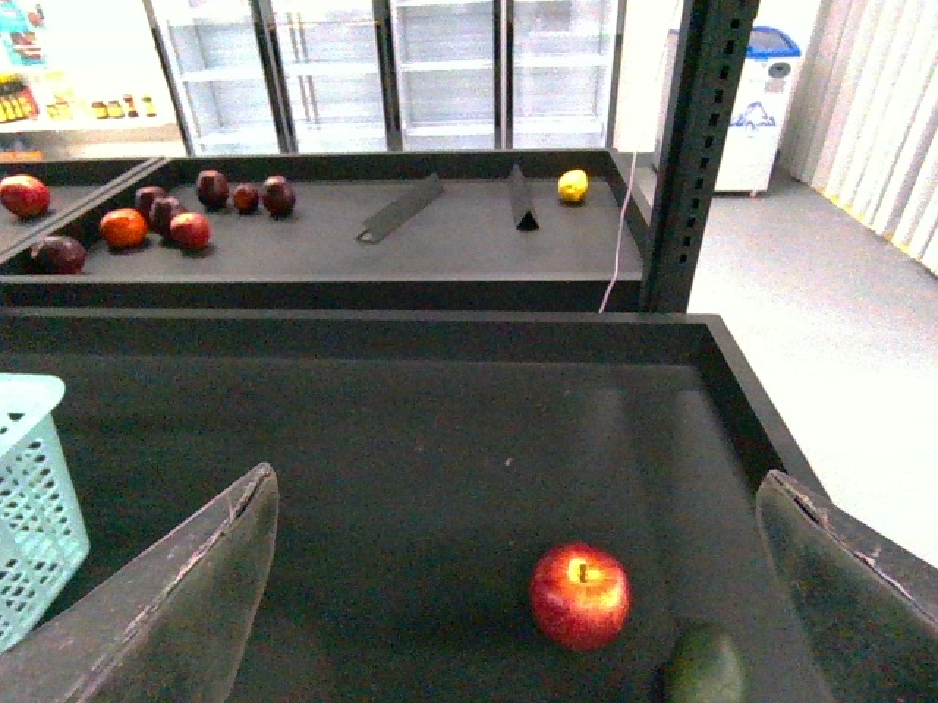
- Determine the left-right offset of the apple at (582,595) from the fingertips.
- It comes to 0.082 m to the right.
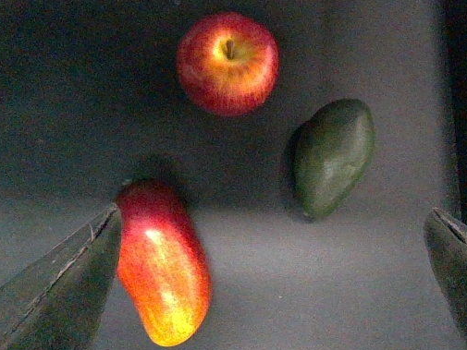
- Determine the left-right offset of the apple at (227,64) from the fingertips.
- It comes to 0.020 m to the left.
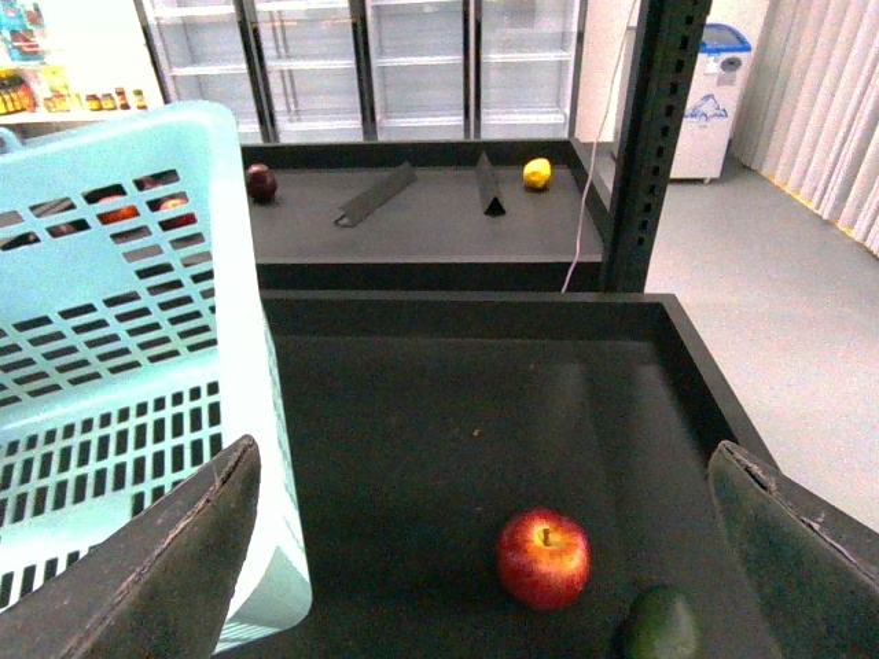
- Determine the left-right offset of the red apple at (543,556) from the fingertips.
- It comes to 0.079 m to the right.
